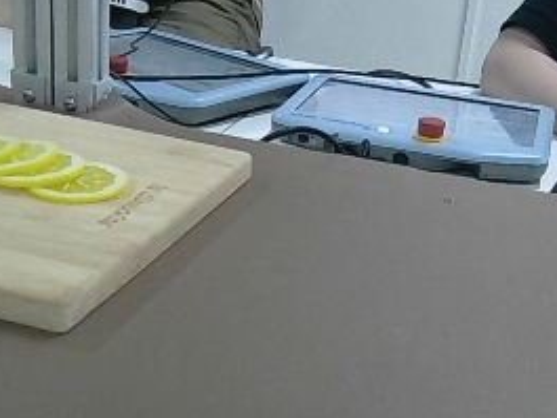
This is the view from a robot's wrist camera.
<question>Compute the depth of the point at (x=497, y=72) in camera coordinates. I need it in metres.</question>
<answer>Around 1.274 metres.</answer>
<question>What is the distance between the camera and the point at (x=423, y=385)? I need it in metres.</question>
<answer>About 0.426 metres from the camera.</answer>
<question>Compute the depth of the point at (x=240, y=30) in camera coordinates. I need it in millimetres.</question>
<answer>I'd say 1659 millimetres.</answer>
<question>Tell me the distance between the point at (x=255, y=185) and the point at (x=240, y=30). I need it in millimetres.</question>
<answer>They're about 1062 millimetres apart.</answer>
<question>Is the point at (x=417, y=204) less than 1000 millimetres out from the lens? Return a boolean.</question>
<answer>True</answer>
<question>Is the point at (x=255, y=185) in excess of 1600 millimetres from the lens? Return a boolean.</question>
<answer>False</answer>
